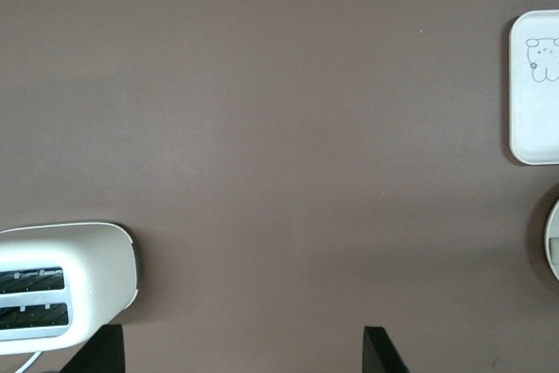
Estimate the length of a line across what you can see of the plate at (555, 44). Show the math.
Actual size ≈ 22.0 cm
Edge pixels: (554, 11), (554, 163)
Size in pixels = 163 - 11 = 152 px
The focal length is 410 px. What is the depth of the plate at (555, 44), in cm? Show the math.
Distance from the camera = focal length * actual size / size in pixels = 410 * 22.0 / 152 = 59.3 cm
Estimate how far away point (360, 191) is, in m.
0.603
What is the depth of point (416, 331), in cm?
61.4
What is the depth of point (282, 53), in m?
0.593
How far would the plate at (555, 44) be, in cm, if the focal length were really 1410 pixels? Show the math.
Distance from the camera = focal length * actual size / size in pixels = 1410 * 22.0 / 152 = 204.1 cm
